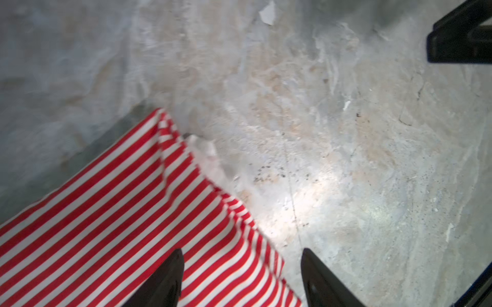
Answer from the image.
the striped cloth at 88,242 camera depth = 0.129 m
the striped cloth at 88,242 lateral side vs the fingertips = left
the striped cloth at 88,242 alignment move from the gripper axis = left 0.115 m and down 0.024 m
